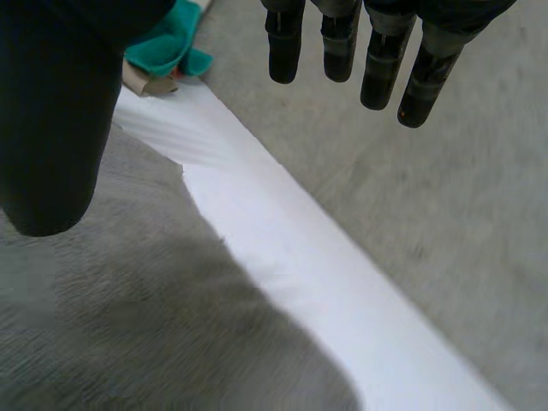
- Calculate the distance from the towel at (129,325) to the green garment at (172,44). Use millimeters. A rough figure will do. Digits only.
= 423
- How far into the scene is point (380,121), counting from the camera, in millimeters? A rough figure will do. Digits only.
= 627
- In this picture, how far from the camera is point (408,247), in millimeters? A rough figure will do. Digits only.
= 589
- Estimate depth: point (260,138). Use millimeters. A rough figure will do. Digits only.
= 772
- Is the towel at (129,325) at a shallower depth than the green garment at (172,44)?
= yes
- Please tell me the depth of point (169,104) as seen from the camera. Use millimeters. A rough figure will do. Digits only.
= 544
